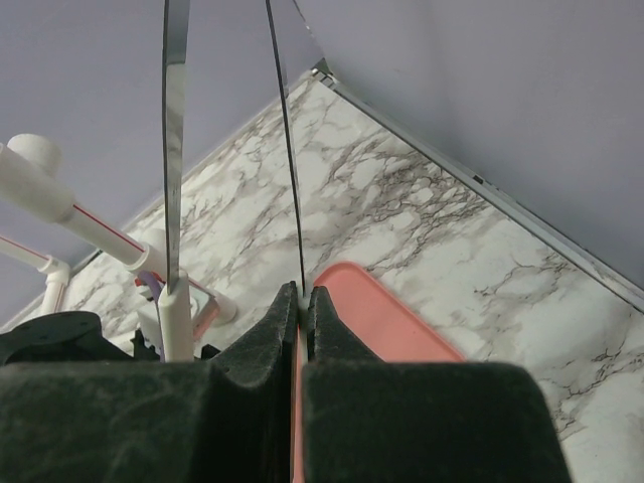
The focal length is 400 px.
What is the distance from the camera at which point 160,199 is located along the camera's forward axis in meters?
0.740

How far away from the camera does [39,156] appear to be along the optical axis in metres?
0.314

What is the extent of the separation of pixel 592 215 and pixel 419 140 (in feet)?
0.842

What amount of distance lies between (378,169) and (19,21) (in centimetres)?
50.7

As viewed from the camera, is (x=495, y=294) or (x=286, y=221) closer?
(x=495, y=294)

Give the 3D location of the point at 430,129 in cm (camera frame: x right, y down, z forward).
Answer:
(15.1, -16.6, 56.7)

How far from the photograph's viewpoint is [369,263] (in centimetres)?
49.2

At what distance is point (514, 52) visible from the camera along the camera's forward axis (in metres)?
0.330

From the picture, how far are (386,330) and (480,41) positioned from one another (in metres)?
0.301

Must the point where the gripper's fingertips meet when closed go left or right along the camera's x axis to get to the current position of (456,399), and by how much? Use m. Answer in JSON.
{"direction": "right", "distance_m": 0.017}

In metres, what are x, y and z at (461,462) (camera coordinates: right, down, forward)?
(0.010, 0.016, 0.029)

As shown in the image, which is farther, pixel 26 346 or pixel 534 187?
pixel 534 187

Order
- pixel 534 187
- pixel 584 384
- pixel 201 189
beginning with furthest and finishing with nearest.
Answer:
pixel 201 189 > pixel 534 187 > pixel 584 384

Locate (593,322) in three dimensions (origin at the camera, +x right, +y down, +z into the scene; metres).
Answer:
(0.251, 0.073, 0.365)

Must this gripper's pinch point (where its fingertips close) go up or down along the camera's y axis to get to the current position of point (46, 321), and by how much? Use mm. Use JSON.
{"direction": "down", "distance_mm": 38}

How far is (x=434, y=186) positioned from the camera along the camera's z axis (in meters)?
0.508

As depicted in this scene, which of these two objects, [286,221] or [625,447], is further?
[286,221]

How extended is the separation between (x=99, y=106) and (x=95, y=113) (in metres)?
0.013

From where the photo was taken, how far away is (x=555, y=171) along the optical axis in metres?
0.392

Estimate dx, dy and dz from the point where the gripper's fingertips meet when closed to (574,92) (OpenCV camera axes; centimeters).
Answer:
(20.1, -13.9, 15.7)

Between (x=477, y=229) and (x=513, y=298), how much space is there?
3.58 inches

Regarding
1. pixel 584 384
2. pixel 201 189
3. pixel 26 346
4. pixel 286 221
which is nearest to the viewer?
pixel 26 346

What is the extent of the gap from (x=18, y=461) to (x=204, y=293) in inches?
13.24

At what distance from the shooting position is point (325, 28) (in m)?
0.641

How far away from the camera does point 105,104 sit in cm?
61.1

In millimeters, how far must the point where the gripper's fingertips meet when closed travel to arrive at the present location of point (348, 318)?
324

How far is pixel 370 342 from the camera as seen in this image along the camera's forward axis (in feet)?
1.444
